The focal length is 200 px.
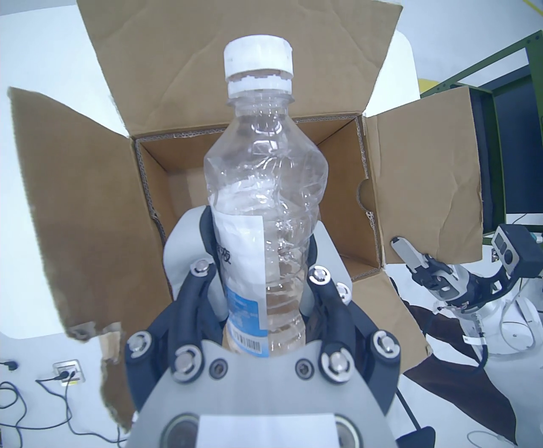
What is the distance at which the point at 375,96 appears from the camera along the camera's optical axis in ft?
1.548

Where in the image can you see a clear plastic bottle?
[262,177]

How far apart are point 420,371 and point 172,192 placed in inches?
46.01

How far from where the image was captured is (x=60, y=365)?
82.0 centimetres

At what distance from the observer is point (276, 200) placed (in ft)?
0.290

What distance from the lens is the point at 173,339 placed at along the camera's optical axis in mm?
65

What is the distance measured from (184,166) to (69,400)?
128.9cm

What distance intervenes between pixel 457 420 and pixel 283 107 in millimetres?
2646

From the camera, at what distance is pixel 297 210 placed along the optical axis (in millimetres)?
94

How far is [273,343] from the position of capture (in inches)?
4.62

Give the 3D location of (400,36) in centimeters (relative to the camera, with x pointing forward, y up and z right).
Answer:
(49.0, 50.3, 36.1)

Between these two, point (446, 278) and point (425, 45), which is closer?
point (446, 278)

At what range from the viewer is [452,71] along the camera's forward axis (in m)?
1.423

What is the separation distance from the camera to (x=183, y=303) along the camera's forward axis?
0.076 m

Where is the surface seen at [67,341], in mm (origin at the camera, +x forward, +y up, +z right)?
(830, -513, -876)

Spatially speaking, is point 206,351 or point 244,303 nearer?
point 206,351

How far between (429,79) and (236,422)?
2084 mm

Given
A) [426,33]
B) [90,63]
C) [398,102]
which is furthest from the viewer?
[426,33]
